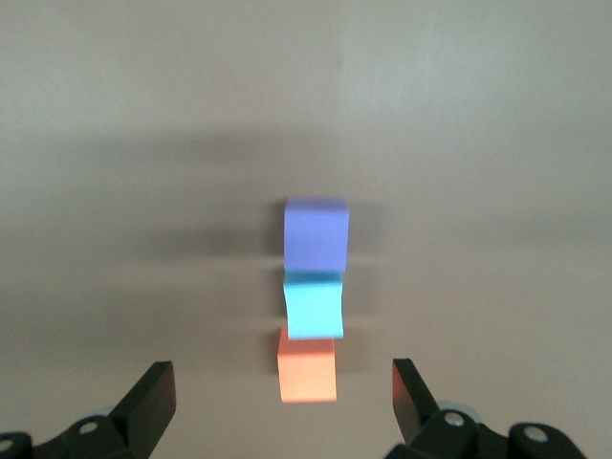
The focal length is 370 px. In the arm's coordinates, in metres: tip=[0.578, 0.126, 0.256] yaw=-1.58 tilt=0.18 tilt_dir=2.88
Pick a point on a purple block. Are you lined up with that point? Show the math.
Purple block: pixel (316, 235)
Where the gripper would land: (304, 233)
Error right in the picture ≈ 0.012 m
Error up in the picture ≈ -0.002 m
Picture right, in the arm's axes = (cos(yaw), sin(yaw)) = (cos(-1.58), sin(-1.58)) = (-0.009, -1.000)
Picture up, in the arm's axes = (-sin(yaw), cos(yaw)) = (1.000, -0.009)
Move = error right * picture right + error up * picture up = 0.012 * (-0.009, -1.000) + (-0.002) * (1.000, -0.009) = (-0.002, -0.012) m
Goal = tip + move = (0.578, 0.126) + (-0.002, -0.012) = (0.576, 0.114) m
Distance to move = sqrt((-0.002)^2 + (-0.012)^2) = 0.012 m
Lined up (within 0.02 m)? 0.012 < 0.02, so yes
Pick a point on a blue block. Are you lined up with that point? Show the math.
Blue block: pixel (313, 305)
Where the gripper would land: (304, 233)
Error right in the picture ≈ 0.008 m
Error up in the picture ≈ -0.077 m
Picture right, in the arm's axes = (cos(yaw), sin(yaw)) = (cos(-1.58), sin(-1.58)) = (-0.009, -1.000)
Picture up, in the arm's axes = (-sin(yaw), cos(yaw)) = (1.000, -0.009)
Move = error right * picture right + error up * picture up = 0.008 * (-0.009, -1.000) + (-0.077) * (1.000, -0.009) = (-0.077, -0.007) m
Goal = tip + move = (0.578, 0.126) + (-0.077, -0.007) = (0.501, 0.119) m
Distance to move = sqrt((-0.077)^2 + (-0.007)^2) = 0.077 m
Lined up (within 0.02 m)? 0.077 >= 0.02, so no
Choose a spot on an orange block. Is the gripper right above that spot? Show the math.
Orange block: pixel (307, 376)
Where the gripper would land: (304, 233)
Error right in the picture ≈ 0.001 m
Error up in the picture ≈ -0.164 m
Picture right, in the arm's axes = (cos(yaw), sin(yaw)) = (cos(-1.58), sin(-1.58)) = (-0.009, -1.000)
Picture up, in the arm's axes = (-sin(yaw), cos(yaw)) = (1.000, -0.009)
Move = error right * picture right + error up * picture up = 0.001 * (-0.009, -1.000) + (-0.164) * (1.000, -0.009) = (-0.164, 0.000) m
Goal = tip + move = (0.578, 0.126) + (-0.164, 0.000) = (0.414, 0.126) m
Distance to move = sqrt((-0.164)^2 + 0.000^2) = 0.164 m
Lined up (within 0.02 m)? 0.164 >= 0.02, so no
